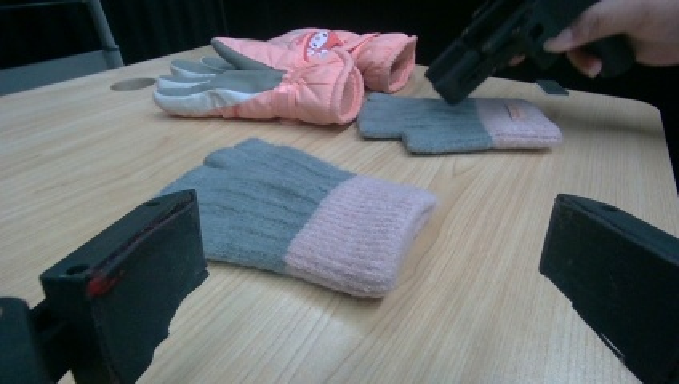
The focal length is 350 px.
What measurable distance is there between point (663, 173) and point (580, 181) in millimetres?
66

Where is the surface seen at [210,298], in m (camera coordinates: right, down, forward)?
(-0.058, 0.049, 0.157)

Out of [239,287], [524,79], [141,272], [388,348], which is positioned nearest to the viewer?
[141,272]

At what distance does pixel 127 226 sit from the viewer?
70 millimetres

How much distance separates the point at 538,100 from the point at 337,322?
1.102ft

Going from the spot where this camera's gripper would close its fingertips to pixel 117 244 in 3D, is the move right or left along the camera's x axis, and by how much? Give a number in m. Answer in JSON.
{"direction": "left", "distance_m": 0.051}

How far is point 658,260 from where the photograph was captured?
6.1 cm

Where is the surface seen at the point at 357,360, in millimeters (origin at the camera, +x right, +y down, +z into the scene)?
(8, 65, 133)

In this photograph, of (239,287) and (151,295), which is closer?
(151,295)

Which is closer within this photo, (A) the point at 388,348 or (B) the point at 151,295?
(B) the point at 151,295

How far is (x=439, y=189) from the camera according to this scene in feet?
0.745

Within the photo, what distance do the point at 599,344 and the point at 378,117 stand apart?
0.215 m

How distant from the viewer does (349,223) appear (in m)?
0.172

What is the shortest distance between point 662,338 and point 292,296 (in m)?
0.126

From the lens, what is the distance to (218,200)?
19.7 cm

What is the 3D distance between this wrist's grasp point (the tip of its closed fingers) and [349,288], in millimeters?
54

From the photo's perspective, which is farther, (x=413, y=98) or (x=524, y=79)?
(x=524, y=79)

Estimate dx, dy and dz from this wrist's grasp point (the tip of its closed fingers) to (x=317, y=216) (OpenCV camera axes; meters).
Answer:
(-0.021, 0.006, 0.067)

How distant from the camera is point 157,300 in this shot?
72 millimetres

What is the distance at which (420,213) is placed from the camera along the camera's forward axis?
178mm

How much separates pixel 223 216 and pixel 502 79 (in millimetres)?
375

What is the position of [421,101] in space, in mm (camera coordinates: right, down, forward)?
(78, -83, 321)

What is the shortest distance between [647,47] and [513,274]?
22.3cm

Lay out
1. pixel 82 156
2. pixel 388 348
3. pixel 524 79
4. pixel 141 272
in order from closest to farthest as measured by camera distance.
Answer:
pixel 141 272
pixel 388 348
pixel 82 156
pixel 524 79

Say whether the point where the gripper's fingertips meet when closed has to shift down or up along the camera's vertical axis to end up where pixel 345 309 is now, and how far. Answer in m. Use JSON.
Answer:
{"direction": "down", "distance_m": 0.045}

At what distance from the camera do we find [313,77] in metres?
0.293

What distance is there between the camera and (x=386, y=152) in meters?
0.268
